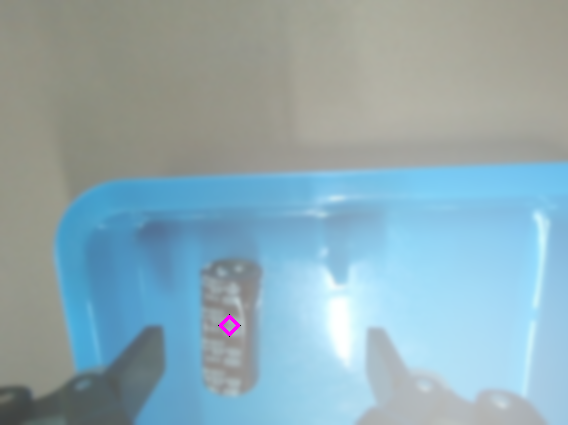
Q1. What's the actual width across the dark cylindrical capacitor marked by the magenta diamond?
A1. Approximately 1.1 inches.

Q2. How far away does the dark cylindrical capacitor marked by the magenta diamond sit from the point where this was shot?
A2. Approximately 6.2 inches.

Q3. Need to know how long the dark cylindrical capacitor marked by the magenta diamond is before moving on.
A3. I'd guess 2.6 inches.

